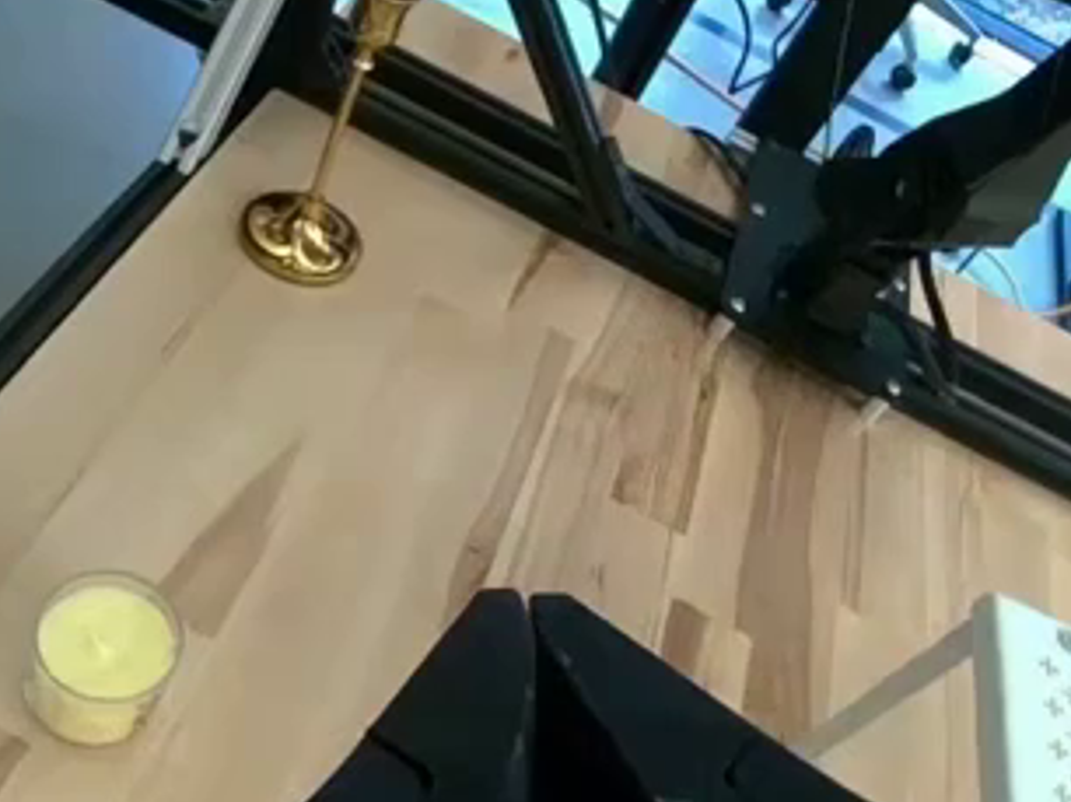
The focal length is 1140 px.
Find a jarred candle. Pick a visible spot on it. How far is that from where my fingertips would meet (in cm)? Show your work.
Where the fingertips would meet: pixel (544, 633), depth ≈ 10.9 cm
Jarred candle: pixel (106, 642), depth ≈ 39.8 cm
Forward = object depth - fingertip depth = 39.8 - 10.9 = 28.9 cm
Right of the fingertips ≈ -12.6 cm
Down from the fingertips ≈ 5.3 cm
Distance = sqrt(forward^2 + right^2 + down^2) = sqrt(28.9^2 + (-12.6)^2 + 5.3^2) = 32.0 cm
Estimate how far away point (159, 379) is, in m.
0.527
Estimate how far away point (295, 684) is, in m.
0.456
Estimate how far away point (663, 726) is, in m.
0.075
